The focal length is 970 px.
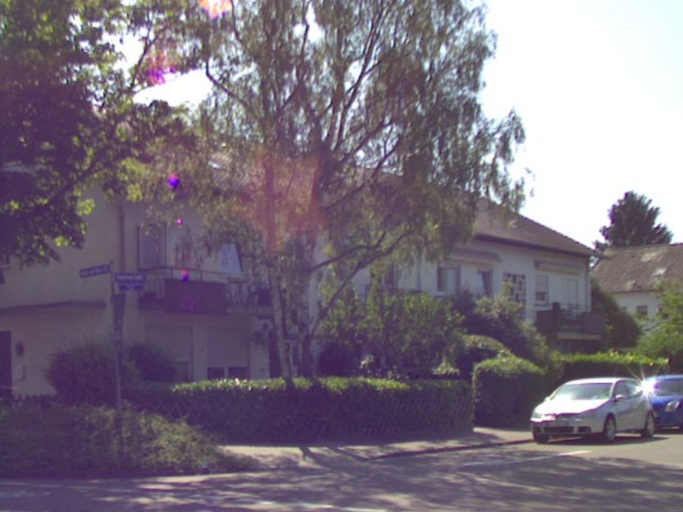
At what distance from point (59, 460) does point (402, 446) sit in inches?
350

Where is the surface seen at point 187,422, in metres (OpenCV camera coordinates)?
(-3.28, 3.42, 20.19)

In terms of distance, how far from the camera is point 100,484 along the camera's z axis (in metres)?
13.8

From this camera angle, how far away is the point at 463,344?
26003mm

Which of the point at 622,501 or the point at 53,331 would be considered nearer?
the point at 622,501

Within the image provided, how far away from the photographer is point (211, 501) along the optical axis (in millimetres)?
11217

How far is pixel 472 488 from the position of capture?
43.5ft

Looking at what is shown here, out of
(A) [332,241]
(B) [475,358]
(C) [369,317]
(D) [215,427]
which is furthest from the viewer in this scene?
(B) [475,358]

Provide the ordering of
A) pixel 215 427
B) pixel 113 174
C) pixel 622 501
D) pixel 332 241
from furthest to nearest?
pixel 332 241
pixel 113 174
pixel 215 427
pixel 622 501

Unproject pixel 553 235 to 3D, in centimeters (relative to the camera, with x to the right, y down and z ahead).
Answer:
(1006, -83, 4978)

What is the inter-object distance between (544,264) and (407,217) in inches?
981

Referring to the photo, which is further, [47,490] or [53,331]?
[53,331]

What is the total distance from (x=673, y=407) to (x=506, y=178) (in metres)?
8.41

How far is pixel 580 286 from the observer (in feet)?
158

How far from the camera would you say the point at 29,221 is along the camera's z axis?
18015 mm

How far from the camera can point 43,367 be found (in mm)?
26484

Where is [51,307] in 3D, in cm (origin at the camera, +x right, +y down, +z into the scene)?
(-752, 124, 2442)

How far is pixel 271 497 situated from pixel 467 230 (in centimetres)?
1217

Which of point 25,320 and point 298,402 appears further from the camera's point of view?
point 25,320

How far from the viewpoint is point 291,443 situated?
2056 centimetres

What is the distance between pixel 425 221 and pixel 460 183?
1.30 meters

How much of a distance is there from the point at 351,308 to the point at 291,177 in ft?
17.5

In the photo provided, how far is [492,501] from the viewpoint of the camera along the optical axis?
1167 centimetres
